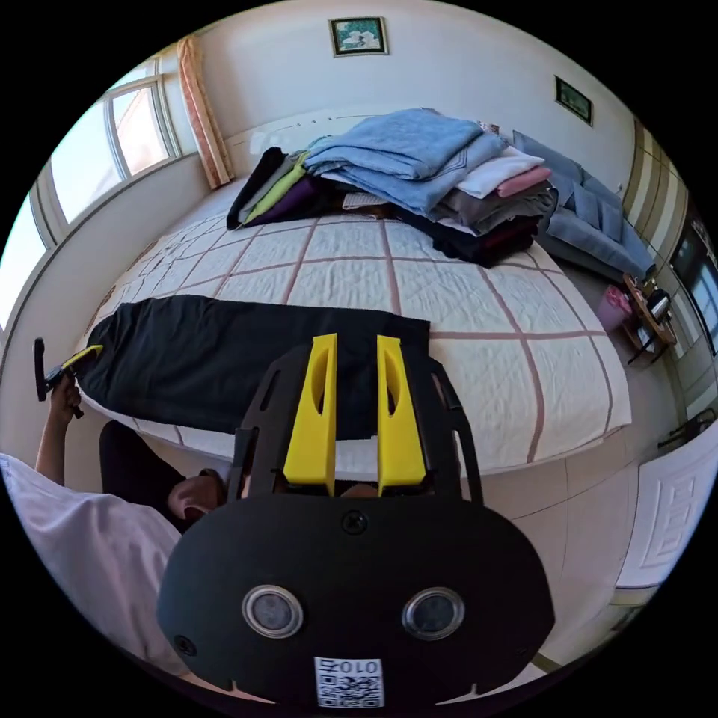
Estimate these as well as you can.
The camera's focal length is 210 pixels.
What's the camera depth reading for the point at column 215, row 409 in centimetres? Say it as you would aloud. twenty-seven centimetres
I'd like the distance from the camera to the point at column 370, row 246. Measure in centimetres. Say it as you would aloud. forty-two centimetres
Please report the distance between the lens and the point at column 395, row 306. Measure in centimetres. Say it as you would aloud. thirty-two centimetres
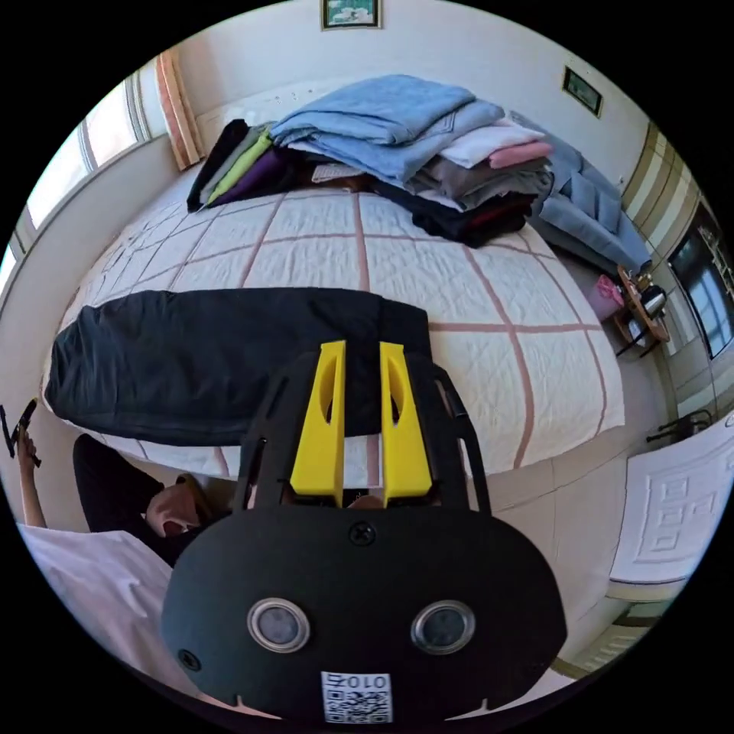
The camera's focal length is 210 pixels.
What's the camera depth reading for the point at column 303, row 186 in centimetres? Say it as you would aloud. forty-four centimetres
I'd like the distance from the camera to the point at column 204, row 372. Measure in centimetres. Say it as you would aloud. twenty-two centimetres
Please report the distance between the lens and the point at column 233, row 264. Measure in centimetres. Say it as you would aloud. thirty centimetres
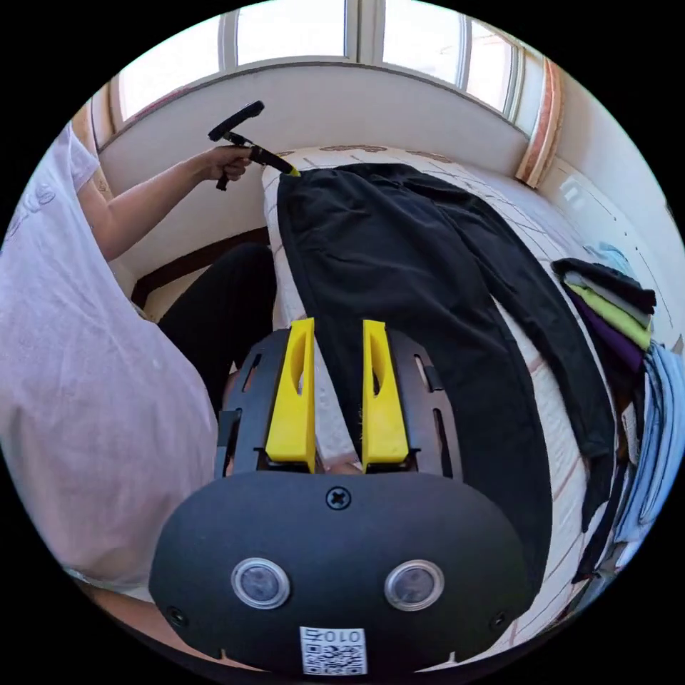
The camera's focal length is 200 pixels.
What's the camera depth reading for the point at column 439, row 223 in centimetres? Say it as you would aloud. twenty-nine centimetres
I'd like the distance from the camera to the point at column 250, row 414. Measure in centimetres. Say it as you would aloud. seven centimetres
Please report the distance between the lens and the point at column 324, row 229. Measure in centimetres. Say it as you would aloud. thirty-three centimetres
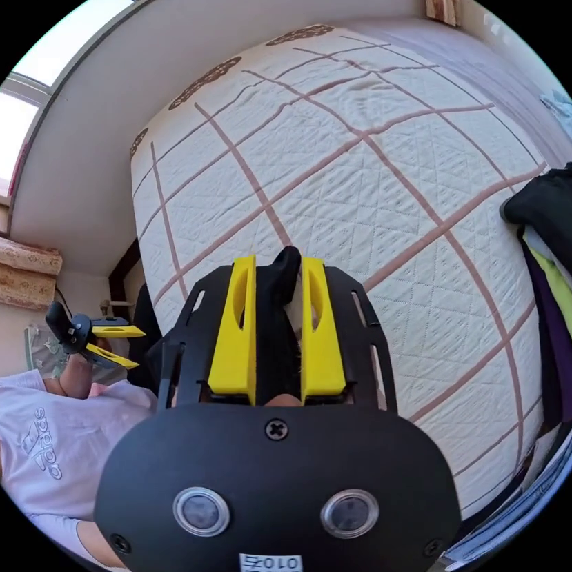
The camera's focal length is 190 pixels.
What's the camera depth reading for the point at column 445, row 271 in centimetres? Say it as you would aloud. twenty centimetres
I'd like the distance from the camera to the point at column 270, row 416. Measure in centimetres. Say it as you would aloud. five centimetres
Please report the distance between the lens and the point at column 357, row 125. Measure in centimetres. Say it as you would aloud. twenty-six centimetres
